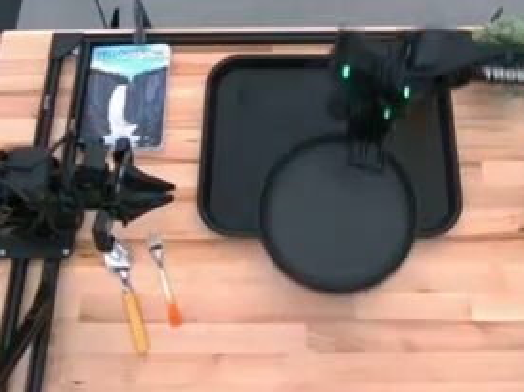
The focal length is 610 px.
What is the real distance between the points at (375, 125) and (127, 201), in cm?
36.8
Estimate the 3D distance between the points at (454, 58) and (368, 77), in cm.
12.0
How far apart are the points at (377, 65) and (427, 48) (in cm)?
7.5
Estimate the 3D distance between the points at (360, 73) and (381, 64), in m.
0.030
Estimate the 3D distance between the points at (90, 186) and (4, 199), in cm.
11.5
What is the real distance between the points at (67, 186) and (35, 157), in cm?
7.5
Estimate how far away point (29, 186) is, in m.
0.790
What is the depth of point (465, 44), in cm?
73.4
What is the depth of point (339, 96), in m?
0.856
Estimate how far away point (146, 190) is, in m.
0.908
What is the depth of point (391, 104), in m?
0.832
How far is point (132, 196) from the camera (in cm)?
86.2
